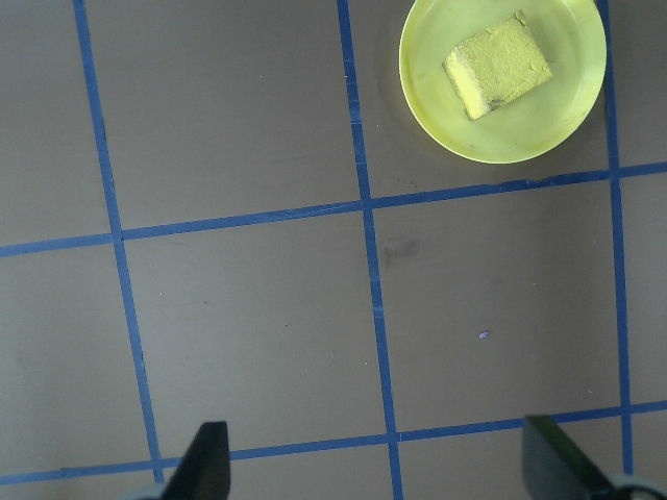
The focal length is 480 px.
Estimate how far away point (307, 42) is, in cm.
44.4
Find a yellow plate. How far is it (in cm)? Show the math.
Pixel: (534, 124)
Endpoints: (401, 81), (601, 81)
Span in pixels = 601 − 401 = 200 px
True span ≈ 18.0 cm
Distance from the camera = focal length × true span / span in pixels = 480 × 18.0 / 200 = 43.2 cm
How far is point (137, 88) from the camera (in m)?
0.450
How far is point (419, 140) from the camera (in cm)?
45.5
